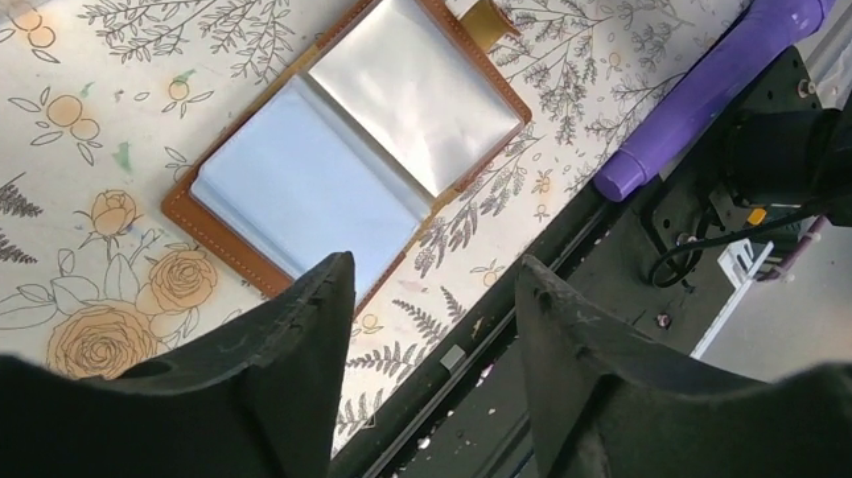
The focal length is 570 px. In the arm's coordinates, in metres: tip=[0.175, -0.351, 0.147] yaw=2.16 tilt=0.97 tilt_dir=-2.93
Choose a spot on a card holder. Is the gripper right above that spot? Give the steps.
Card holder: pixel (225, 209)
Where the gripper would land: (303, 236)
Gap right in the picture ≈ -0.034 m
Gap up in the picture ≈ 0.013 m
Picture right, in the arm's axes = (cos(yaw), sin(yaw)) = (cos(2.16), sin(2.16)) = (-0.556, 0.831)
Picture up, in the arm's axes = (-sin(yaw), cos(yaw)) = (-0.831, -0.556)
Move = gap right · picture right + gap up · picture up = -0.034 · (-0.556, 0.831) + 0.013 · (-0.831, -0.556) = (0.008, -0.035) m
Target = tip + move = (0.175, -0.351) + (0.008, -0.035) = (0.183, -0.386) m
Distance to move = √(0.008² + (-0.035)²) = 0.036 m
Lined up (within 0.02 m)? 0.036 ≥ 0.02, so no
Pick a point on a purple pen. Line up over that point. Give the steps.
Purple pen: pixel (793, 3)
Where the gripper would land: (303, 236)
Gap right in the picture ≈ 0.335 m
Gap up in the picture ≈ 0.155 m
Picture right, in the arm's axes = (cos(yaw), sin(yaw)) = (cos(2.16), sin(2.16)) = (-0.556, 0.831)
Picture up, in the arm's axes = (-sin(yaw), cos(yaw)) = (-0.831, -0.556)
Move = gap right · picture right + gap up · picture up = 0.335 · (-0.556, 0.831) + 0.155 · (-0.831, -0.556) = (-0.315, 0.192) m
Target = tip + move = (0.175, -0.351) + (-0.315, 0.192) = (-0.140, -0.159) m
Distance to move = √((-0.315)² + 0.192²) = 0.369 m
Lined up to begin with (within 0.02 m)? 0.369 ≥ 0.02, so no
